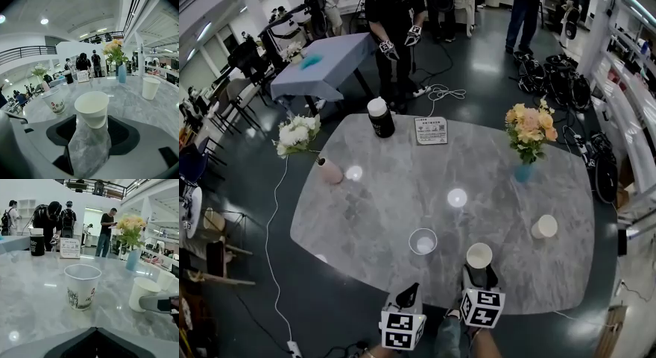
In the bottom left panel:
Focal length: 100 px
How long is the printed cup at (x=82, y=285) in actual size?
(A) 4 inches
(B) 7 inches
A
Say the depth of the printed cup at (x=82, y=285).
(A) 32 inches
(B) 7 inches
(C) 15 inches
B
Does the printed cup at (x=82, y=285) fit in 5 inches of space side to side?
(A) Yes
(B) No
A
